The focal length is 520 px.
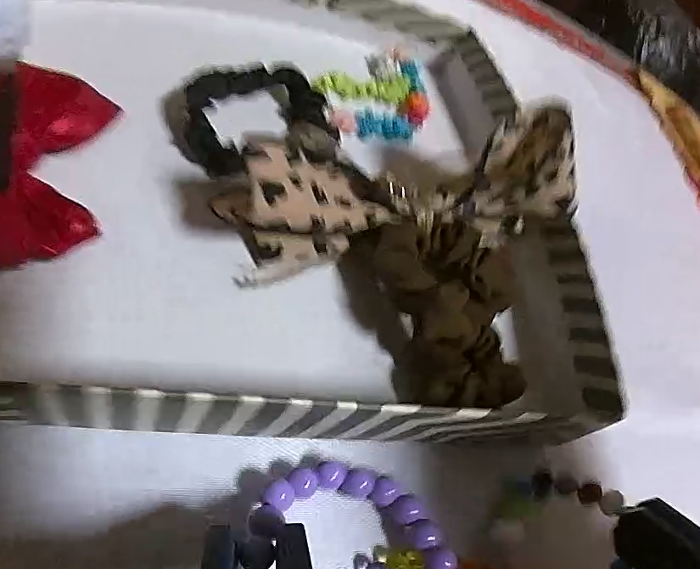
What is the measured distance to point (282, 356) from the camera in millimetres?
158

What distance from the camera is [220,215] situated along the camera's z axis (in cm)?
15.4

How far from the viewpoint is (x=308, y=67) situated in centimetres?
24.5

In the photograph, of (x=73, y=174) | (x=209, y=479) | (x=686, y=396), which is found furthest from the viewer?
(x=686, y=396)

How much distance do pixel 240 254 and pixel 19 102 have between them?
0.317ft

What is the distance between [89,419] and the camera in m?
0.12

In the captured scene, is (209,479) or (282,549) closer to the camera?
(282,549)

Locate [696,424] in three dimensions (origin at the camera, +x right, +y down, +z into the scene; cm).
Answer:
(20.6, 6.5, 24.9)

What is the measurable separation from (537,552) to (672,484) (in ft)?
0.37

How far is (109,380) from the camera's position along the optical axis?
132mm

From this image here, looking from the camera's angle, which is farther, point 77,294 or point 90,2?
point 90,2

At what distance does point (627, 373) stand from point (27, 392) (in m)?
0.25

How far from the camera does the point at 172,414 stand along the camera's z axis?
113 millimetres

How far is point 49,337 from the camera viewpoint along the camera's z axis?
0.13 metres

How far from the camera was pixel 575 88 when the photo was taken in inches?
16.11

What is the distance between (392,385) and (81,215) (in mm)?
114

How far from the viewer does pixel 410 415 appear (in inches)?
4.98

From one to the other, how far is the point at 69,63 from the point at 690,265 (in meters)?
0.41

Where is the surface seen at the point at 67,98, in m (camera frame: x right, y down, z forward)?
(-0.096, -0.073, 0.161)

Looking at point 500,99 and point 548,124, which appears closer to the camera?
point 548,124

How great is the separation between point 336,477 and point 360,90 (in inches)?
7.19

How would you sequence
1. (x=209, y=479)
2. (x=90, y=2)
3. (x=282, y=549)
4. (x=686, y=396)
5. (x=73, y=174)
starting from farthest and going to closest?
(x=686, y=396), (x=90, y=2), (x=73, y=174), (x=209, y=479), (x=282, y=549)

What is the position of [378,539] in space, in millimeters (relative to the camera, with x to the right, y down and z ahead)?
(10, 74, 140)
